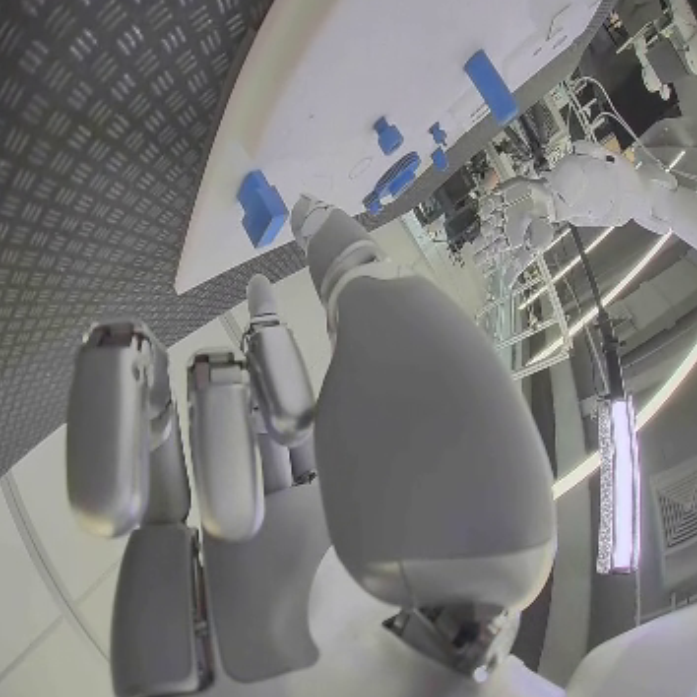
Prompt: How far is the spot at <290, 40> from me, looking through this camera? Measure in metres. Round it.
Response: Roughly 0.06 m

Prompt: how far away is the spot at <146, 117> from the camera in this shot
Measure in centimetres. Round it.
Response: Roughly 6 cm

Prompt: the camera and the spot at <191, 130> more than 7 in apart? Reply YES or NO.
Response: NO

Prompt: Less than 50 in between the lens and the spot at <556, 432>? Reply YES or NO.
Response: NO

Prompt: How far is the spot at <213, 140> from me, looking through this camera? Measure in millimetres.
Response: Roughly 85 mm

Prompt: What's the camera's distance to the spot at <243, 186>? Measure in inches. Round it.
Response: Roughly 5 in

